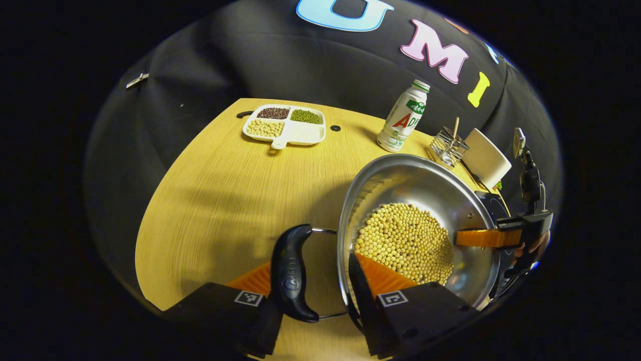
[INFO] closest to lens, the black side handle @ 290,274 or the soybeans @ 405,240: black side handle
[INFO] the spot at pixel 368,80 range from camera (centimeters): 45.0
[INFO] range the spot at pixel 387,139 to the black side handle @ 290,274 (centimeters): 35.1
[INFO] camera depth of the spot at pixel 419,89 (centimeters): 22.4
[INFO] the spot at pixel 419,146 to the soybeans @ 405,240 straight line (centimeters): 38.4
[INFO] larger camera distance the spot at pixel 389,171 or the spot at pixel 246,129: spot at pixel 246,129
